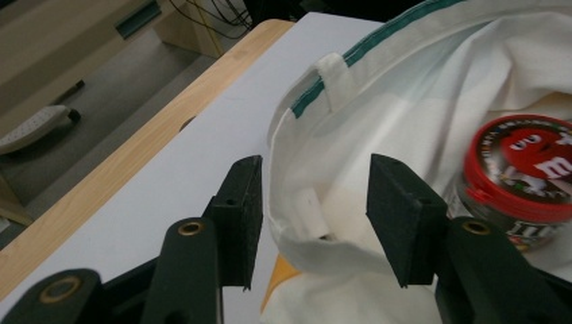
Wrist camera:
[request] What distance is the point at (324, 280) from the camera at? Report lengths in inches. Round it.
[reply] 6 inches.
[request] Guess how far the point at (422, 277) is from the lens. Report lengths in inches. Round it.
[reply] 3 inches.
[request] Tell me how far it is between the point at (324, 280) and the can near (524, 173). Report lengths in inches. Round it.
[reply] 5 inches.
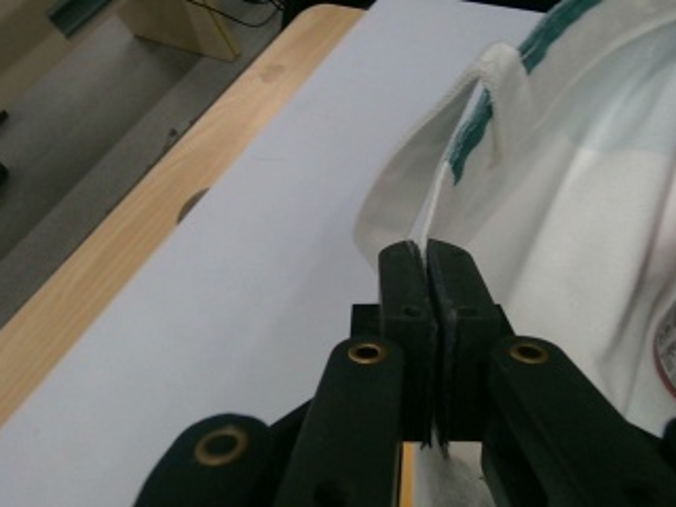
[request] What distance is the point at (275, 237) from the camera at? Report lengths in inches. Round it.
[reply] 12 inches.
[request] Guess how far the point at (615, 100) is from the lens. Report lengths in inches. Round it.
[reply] 8 inches.
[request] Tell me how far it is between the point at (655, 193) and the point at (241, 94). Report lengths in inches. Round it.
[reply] 14 inches.
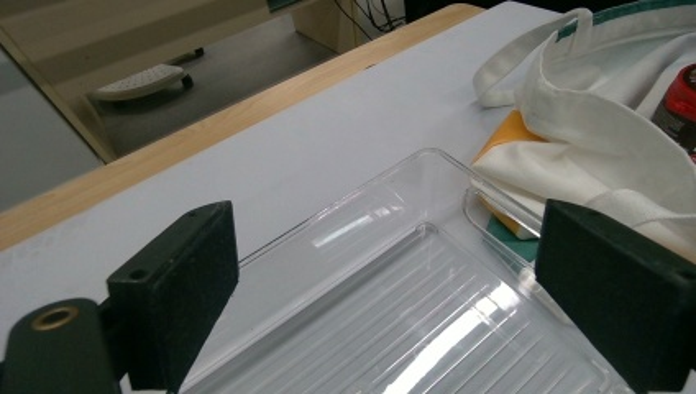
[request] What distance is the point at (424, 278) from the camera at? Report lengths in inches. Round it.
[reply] 10 inches.
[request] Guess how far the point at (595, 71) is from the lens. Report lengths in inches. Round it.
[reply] 13 inches.
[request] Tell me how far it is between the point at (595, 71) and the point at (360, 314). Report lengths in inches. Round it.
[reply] 12 inches.
